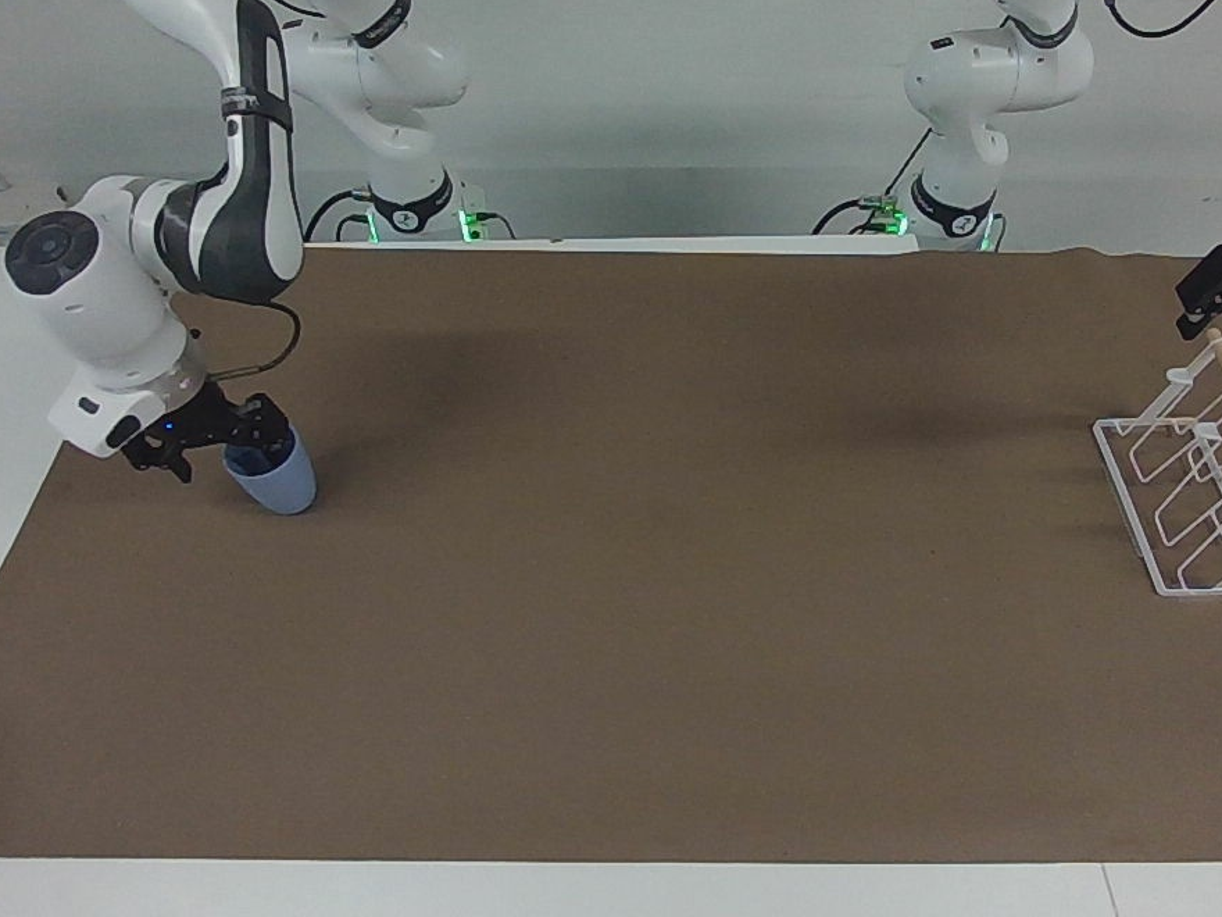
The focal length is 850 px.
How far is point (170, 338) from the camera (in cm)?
72.7
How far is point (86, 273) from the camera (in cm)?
63.2
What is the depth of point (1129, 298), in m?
1.188
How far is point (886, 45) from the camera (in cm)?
166.6
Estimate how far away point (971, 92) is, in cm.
110.9
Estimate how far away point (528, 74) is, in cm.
169.0
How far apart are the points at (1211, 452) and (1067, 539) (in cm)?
24.1
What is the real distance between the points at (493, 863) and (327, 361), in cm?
65.0
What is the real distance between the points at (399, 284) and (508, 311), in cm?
16.7
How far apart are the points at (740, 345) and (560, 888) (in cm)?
66.8
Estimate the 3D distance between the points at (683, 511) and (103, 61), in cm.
148.6
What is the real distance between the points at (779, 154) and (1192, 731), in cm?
137.4
